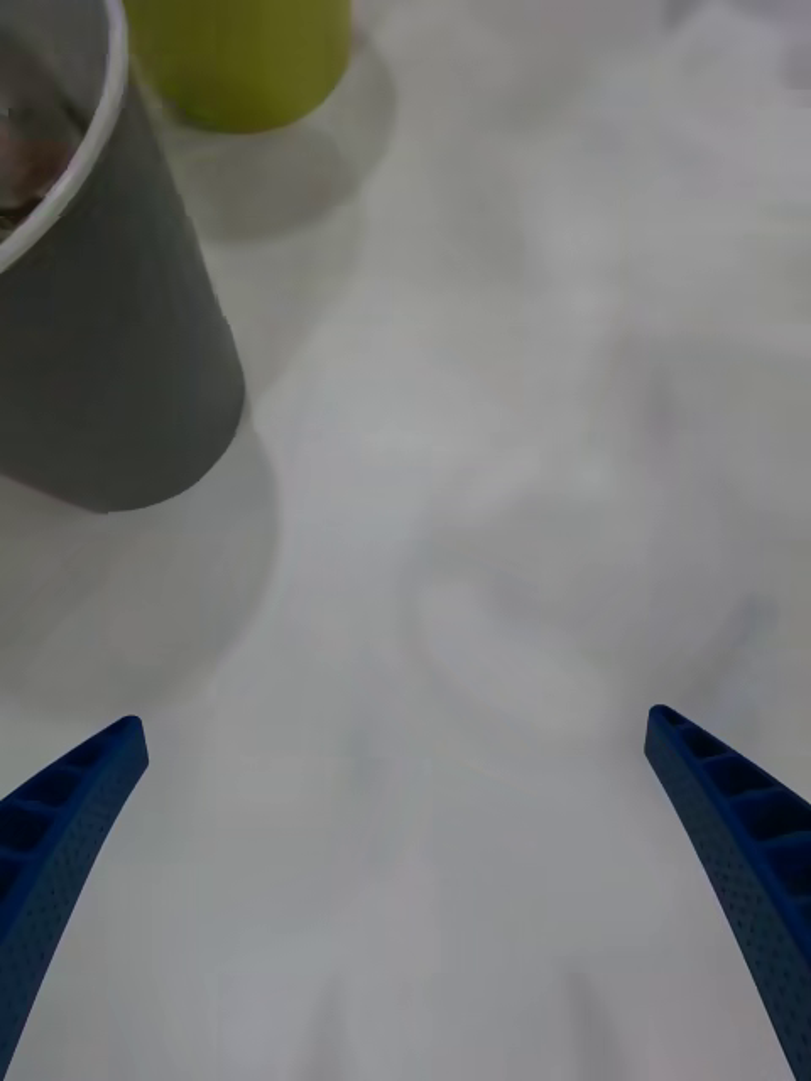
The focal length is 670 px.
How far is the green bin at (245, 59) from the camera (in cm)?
47.5
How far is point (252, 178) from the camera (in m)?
0.475
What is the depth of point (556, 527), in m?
0.398
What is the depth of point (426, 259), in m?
0.449
